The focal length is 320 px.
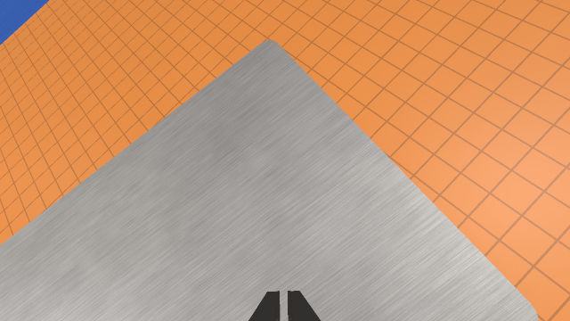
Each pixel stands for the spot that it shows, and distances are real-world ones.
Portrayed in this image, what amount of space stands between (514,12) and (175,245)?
25.4cm

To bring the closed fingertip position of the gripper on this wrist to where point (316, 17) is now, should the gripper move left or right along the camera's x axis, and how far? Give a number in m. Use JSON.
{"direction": "right", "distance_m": 0.024}

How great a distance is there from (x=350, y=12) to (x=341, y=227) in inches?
6.06

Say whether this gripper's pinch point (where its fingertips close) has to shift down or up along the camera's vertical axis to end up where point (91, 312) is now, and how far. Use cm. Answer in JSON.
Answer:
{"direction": "down", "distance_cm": 2.9}

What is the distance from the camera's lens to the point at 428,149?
0.582ft

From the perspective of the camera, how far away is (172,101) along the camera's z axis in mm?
248

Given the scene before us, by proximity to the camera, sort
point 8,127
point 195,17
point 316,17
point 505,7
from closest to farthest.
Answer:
1. point 505,7
2. point 316,17
3. point 195,17
4. point 8,127

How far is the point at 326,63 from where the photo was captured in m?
0.218

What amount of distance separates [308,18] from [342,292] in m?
0.191

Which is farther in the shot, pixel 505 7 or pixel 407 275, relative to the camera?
pixel 505 7

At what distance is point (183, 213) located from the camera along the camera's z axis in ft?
0.681

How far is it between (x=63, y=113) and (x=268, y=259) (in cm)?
23.4

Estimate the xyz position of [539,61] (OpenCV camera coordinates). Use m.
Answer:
(0.142, -0.055, 0.177)

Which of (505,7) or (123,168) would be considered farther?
(123,168)

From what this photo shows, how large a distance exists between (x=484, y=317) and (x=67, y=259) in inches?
10.04

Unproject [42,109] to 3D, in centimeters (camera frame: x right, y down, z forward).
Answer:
(-22.4, -4.7, 29.3)

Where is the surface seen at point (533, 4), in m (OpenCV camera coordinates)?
(0.149, -0.093, 0.190)

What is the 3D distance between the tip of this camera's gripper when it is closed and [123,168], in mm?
160

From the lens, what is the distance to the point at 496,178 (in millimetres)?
162

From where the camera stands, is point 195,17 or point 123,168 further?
point 195,17

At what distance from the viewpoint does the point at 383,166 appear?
18.0cm

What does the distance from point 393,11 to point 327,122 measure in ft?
0.307

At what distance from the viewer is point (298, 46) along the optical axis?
9.09 inches

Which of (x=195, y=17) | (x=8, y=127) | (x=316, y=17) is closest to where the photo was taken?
(x=316, y=17)

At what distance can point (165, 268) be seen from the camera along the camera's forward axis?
197 millimetres

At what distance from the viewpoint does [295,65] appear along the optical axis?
0.225 meters

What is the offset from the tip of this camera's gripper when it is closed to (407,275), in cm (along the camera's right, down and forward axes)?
(6.1, -1.0, 0.6)
